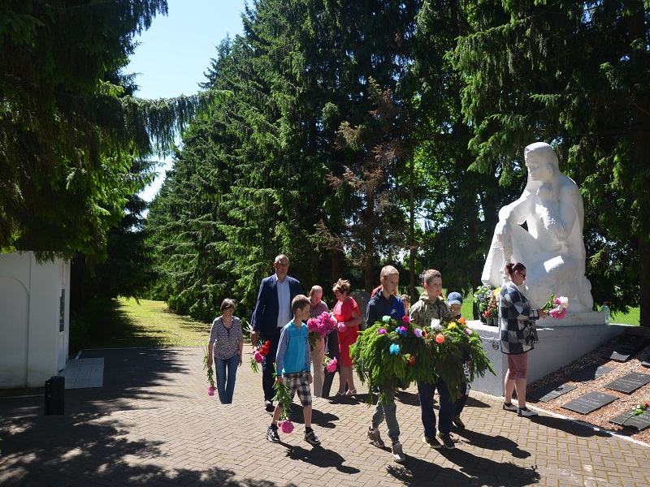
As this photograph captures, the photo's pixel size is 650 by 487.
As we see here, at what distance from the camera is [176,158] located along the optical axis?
44562 millimetres

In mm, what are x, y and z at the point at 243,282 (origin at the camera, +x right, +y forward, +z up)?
(-3076, 20703, -1454)

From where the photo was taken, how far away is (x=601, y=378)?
25.4ft

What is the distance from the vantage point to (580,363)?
8.47 meters

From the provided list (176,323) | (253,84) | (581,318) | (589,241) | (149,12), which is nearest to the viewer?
(149,12)

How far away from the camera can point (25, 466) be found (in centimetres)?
520

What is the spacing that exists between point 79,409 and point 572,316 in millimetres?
7710

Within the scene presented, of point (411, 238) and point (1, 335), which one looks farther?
point (411, 238)

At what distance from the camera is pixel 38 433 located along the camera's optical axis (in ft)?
21.1

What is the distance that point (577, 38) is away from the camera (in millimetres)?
12336

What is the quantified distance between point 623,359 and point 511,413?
2.26 meters

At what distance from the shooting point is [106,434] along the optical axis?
6.24 metres

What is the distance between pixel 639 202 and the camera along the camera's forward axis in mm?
10445

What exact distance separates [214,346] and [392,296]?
110 inches

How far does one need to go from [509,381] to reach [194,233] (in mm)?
26680

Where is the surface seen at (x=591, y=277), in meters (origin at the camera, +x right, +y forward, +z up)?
(7.35, 15.13, -0.95)

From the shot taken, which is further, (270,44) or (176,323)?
(176,323)

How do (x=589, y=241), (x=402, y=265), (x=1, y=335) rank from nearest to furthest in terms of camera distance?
(x=1, y=335), (x=589, y=241), (x=402, y=265)

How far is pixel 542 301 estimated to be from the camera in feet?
28.4

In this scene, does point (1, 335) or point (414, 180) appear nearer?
point (1, 335)

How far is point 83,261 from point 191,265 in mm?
12249

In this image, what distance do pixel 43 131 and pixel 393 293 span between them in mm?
4475

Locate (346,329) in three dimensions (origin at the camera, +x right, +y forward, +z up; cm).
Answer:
(34, 860, -134)
